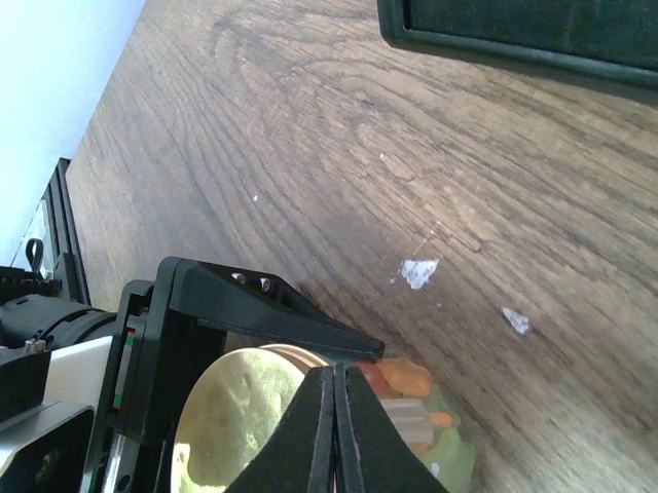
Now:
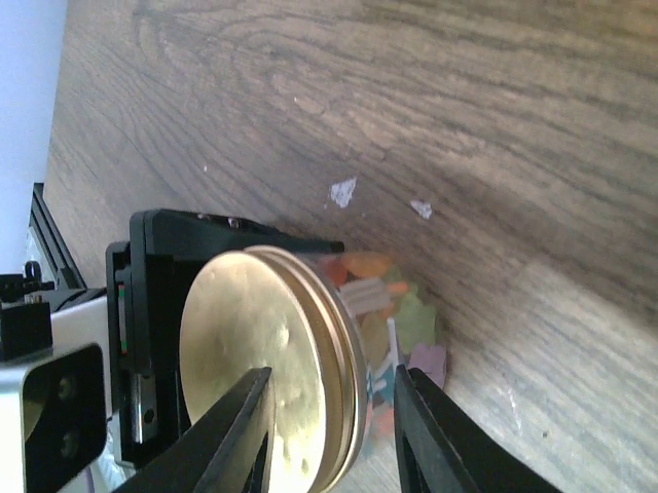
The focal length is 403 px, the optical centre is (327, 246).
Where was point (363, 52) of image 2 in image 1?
[477, 129]
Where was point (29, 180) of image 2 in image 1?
[55, 153]
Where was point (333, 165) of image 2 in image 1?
[412, 239]
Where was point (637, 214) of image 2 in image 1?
out of view
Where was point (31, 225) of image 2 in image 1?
[44, 198]
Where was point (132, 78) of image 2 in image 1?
[196, 84]
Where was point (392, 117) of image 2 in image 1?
[498, 208]
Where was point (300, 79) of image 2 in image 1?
[392, 137]
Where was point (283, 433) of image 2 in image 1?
out of view
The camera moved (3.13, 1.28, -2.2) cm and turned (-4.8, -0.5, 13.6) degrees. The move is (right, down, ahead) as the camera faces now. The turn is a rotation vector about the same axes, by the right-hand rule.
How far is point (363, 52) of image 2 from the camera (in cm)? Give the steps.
In image 1: (477, 129)
Lens distortion: small
With the camera's turn undone = (477, 129) rotated by (4.8, 0.5, -13.6) degrees = (449, 57)
Parallax in x = 449 − 363 = 86 px
Pixels from centre = 449 − 327 = 122 px
Depth = (focal length × move right − pixels from centre × move ahead) / parallax = (403 × 3.13 − 122 × (-2.2)) / 86 = (1261.39 − (-268.4)) / 86 = 1529.79 / 86 = 17.8 cm
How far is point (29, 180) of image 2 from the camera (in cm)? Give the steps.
In image 1: (55, 153)
Lens distortion: small
With the camera's turn undone = (55, 153) rotated by (4.8, 0.5, -13.6) degrees = (37, 185)
Parallax in x = 37 − 29 = 8 px, too small to triangulate
Depth ≈ 59.4 cm
